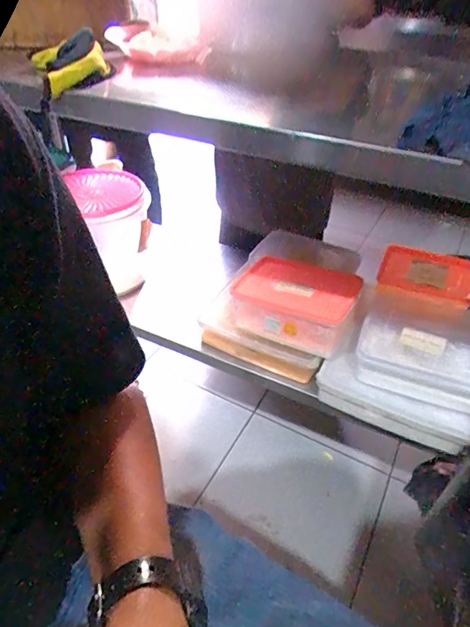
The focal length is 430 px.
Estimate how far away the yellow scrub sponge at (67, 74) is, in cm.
66.0
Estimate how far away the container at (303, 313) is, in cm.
91.1
